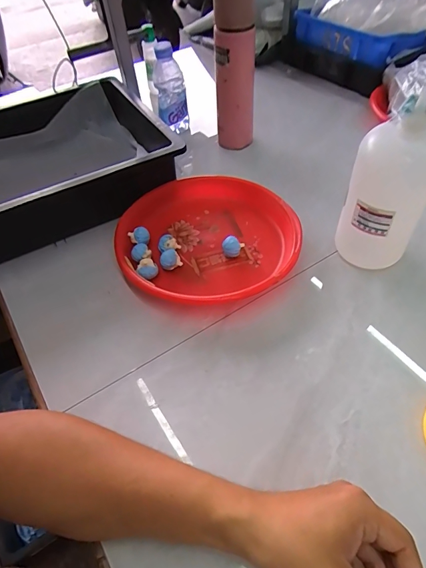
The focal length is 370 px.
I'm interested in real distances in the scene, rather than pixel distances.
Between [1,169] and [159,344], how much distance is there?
1.643 feet

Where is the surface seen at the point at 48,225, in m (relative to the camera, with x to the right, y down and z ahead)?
(-0.237, -0.084, 0.539)

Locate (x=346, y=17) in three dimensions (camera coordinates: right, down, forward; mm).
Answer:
(282, -563, 799)

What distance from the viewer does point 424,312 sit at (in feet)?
1.545

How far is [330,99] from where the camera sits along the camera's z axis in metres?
0.809

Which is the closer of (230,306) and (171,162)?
(230,306)

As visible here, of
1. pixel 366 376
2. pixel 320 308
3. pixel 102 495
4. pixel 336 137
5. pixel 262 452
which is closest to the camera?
pixel 102 495

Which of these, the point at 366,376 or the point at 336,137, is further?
the point at 336,137

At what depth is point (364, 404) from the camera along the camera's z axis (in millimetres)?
394

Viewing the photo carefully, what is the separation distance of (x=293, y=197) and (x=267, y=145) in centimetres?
13.4

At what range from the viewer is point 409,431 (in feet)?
1.229

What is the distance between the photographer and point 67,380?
1.404ft

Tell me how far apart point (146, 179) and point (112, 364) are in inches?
11.15

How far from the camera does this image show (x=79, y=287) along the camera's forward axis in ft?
1.703

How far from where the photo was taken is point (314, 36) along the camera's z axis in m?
0.831

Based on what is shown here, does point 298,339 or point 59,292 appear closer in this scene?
point 298,339

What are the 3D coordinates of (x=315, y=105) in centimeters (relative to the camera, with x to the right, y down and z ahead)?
(21.9, -38.1, 80.5)

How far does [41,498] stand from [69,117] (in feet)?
2.122

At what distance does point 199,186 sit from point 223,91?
0.177 meters

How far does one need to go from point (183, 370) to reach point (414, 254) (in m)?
0.356

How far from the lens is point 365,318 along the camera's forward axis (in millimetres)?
465

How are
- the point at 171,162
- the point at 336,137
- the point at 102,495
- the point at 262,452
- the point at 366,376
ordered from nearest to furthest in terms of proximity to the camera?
1. the point at 102,495
2. the point at 262,452
3. the point at 366,376
4. the point at 171,162
5. the point at 336,137

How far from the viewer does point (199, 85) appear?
117.8 cm
